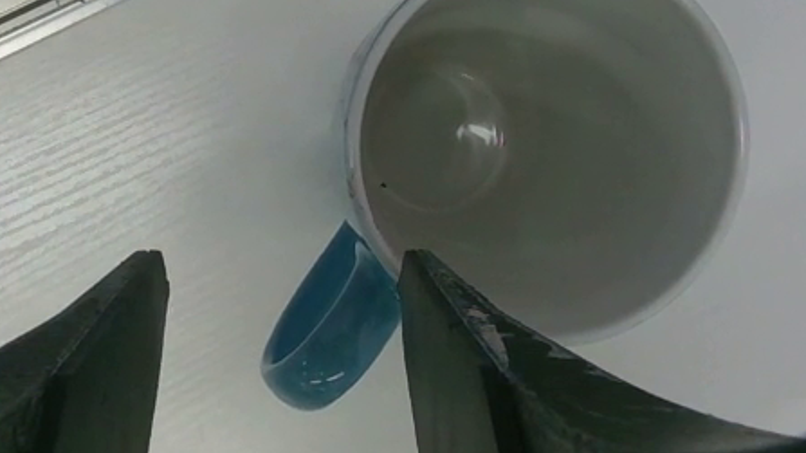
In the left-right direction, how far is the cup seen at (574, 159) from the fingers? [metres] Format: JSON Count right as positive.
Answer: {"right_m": 0.074}
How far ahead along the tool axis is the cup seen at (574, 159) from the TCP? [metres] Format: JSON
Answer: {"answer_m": 0.046}
